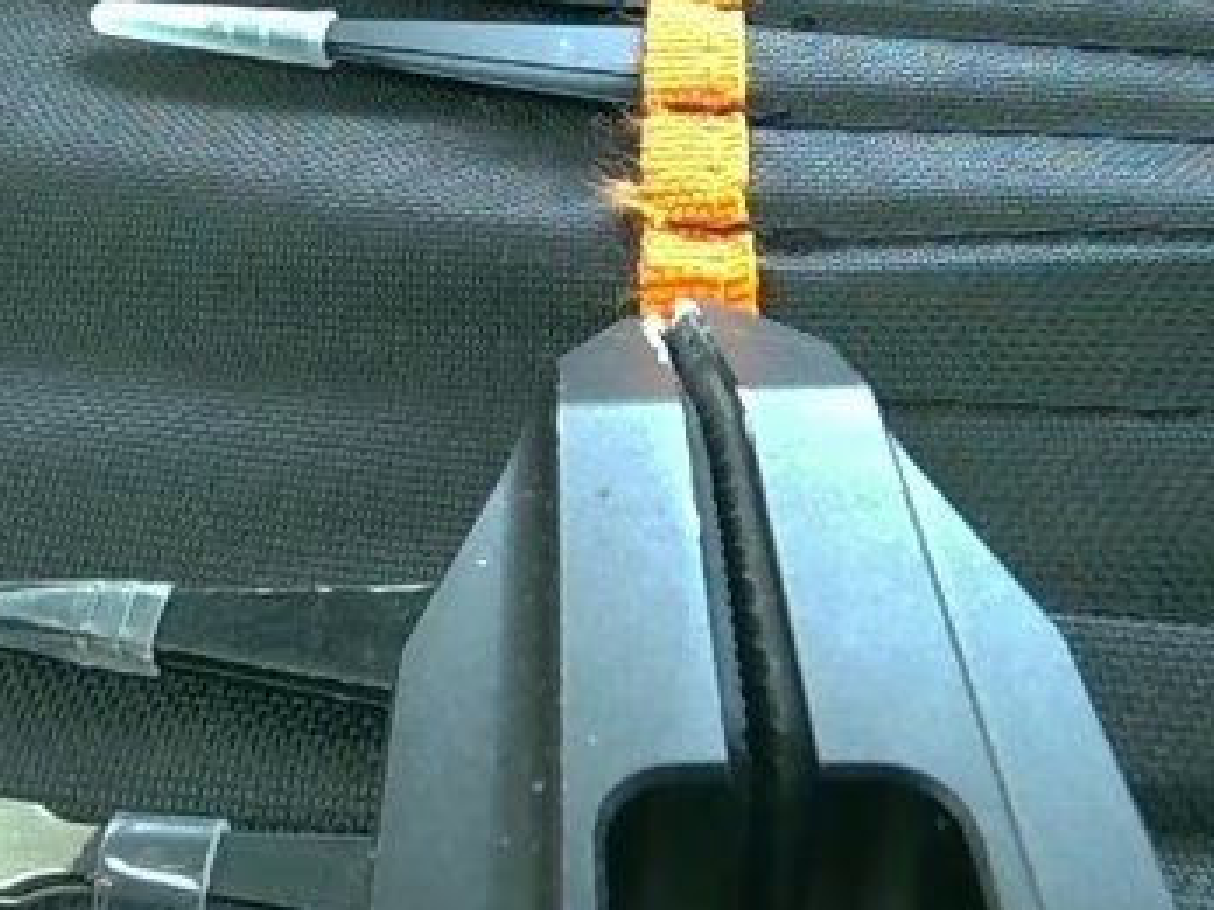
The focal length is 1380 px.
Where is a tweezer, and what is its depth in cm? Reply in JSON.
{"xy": [586, 61], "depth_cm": 14.0}
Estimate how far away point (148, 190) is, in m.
0.13
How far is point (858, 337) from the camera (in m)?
0.12
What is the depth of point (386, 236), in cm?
12.5
